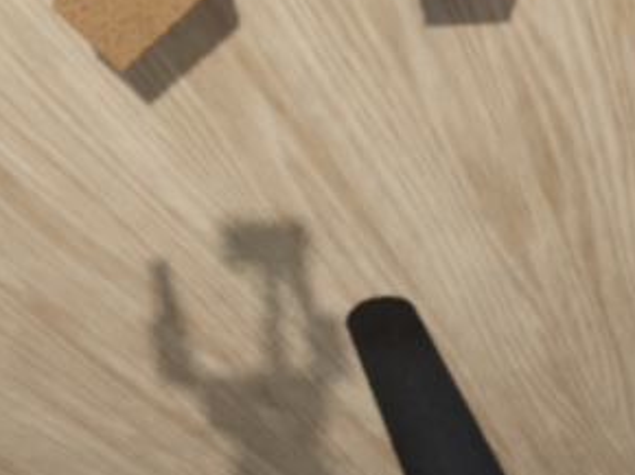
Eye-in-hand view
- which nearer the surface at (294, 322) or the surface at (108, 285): the surface at (108, 285)
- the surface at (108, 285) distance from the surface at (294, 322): 19 centimetres
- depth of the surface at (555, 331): 67 centimetres
